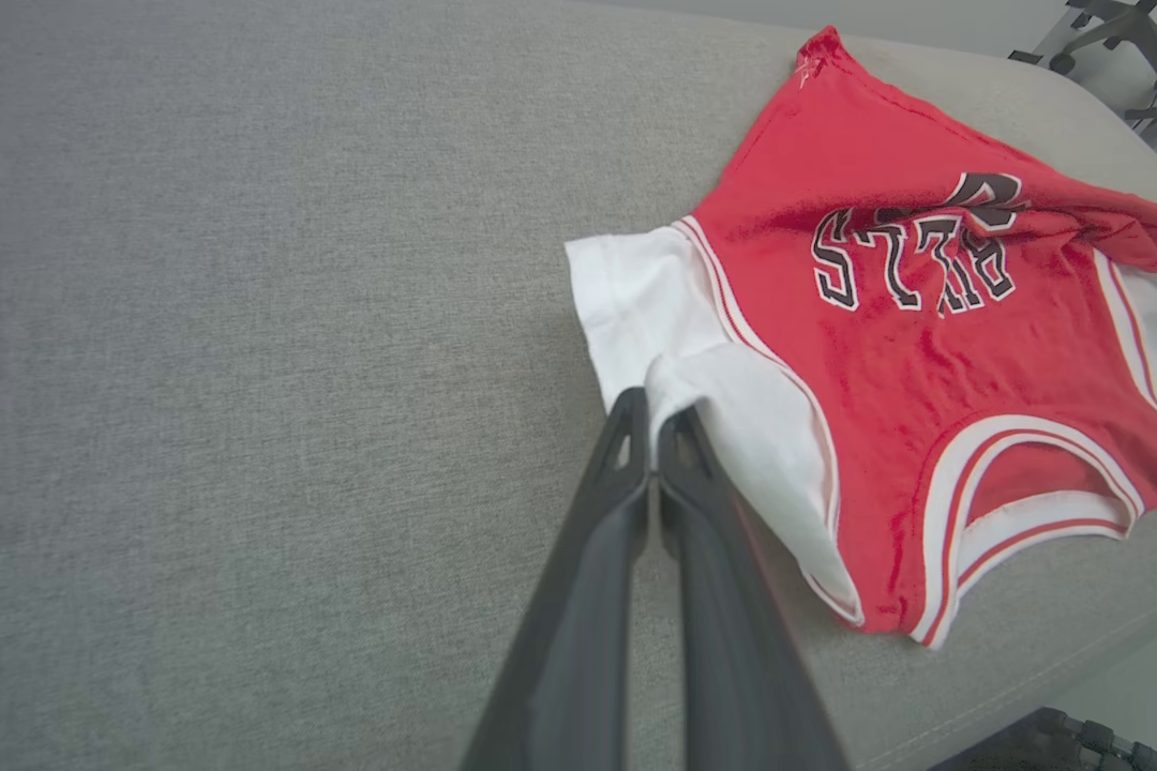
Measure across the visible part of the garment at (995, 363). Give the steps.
Actual size ~ 28.6 cm
Opposite edges: (747, 136), (1152, 507)
Apparent size = sqrt((1152 - 747)**2 + (507 - 136)**2) = 549 px
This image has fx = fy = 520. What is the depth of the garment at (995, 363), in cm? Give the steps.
Depth = focal length * actual size / apparent size = 520 * 28.6 / 549 = 27.1 cm
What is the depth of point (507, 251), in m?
0.225
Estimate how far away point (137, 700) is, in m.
0.133
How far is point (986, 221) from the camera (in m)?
0.304
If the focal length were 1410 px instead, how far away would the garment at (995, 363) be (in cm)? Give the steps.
Depth = focal length * actual size / apparent size = 1410 * 28.6 / 549 = 73.5 cm
